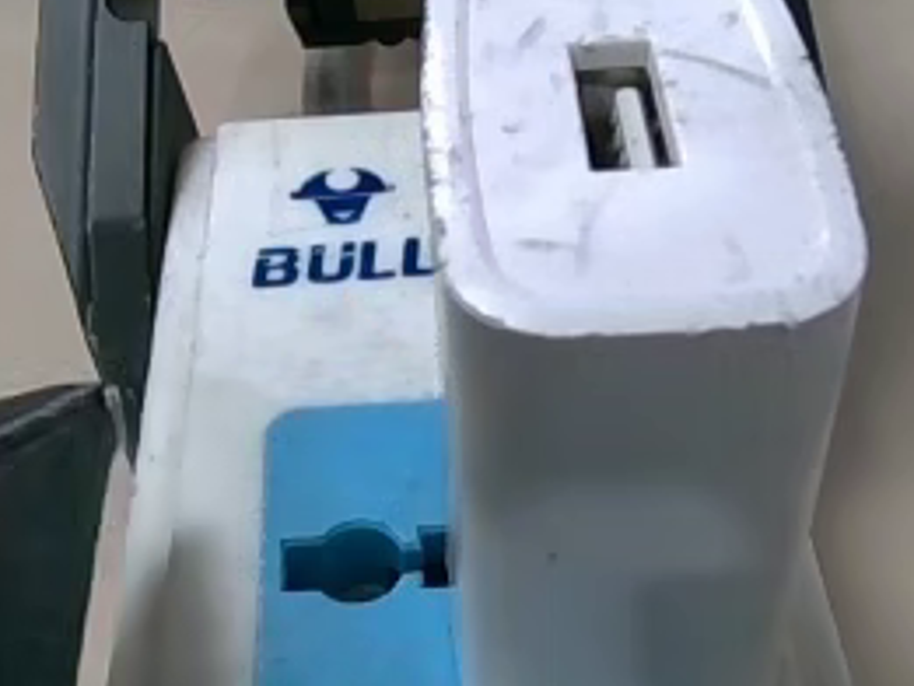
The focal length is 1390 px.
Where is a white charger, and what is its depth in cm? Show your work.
Pixel: (646, 211)
Endpoints: (442, 362), (848, 335)
Apparent size = √((848 − 442)² + (362 − 335)²) = 407 px
Actual size ≈ 2.3 cm
Depth = focal length × actual size ÷ apparent size = 1390 × 2.3 ÷ 407 = 7.9 cm
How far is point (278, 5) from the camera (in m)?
0.23
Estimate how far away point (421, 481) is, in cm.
11.2
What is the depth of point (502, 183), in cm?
8.5
